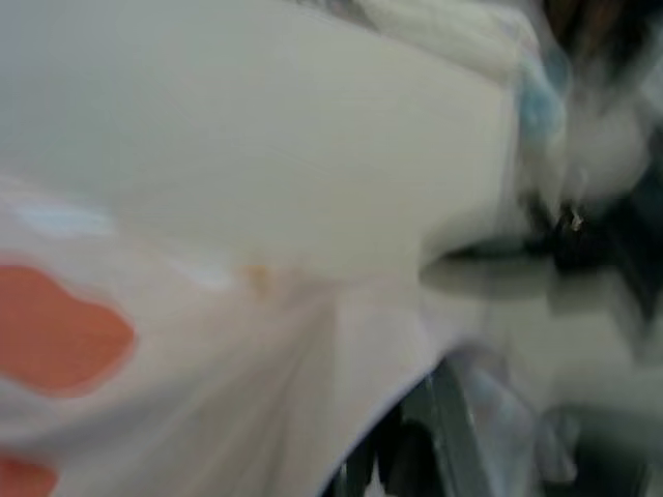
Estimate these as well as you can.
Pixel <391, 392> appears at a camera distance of 2.8 inches.
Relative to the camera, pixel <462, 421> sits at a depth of 2.7 inches.
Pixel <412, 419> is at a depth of 2.7 inches.
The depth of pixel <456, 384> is 2.8 inches.
